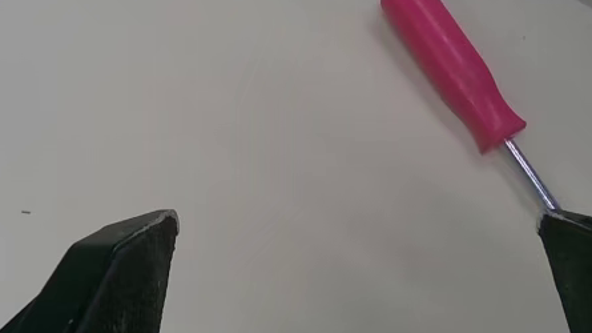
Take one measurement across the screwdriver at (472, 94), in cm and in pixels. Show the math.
Actual span ≈ 2.0 cm
Opposite edges: (451, 109), (494, 79)
Span in the image = √((494 - 451)² + (109 - 79)²) = 52 px
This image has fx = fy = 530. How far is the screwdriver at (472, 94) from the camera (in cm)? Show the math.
Distance from the camera = focal length × actual span / span in the image = 530 × 2.0 / 52 = 20.4 cm
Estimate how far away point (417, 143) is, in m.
0.22
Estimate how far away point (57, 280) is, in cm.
6.8
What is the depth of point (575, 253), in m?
0.09
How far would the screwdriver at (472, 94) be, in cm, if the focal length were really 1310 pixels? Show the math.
Distance from the camera = focal length × actual span / span in the image = 1310 × 2.0 / 52 = 50.4 cm
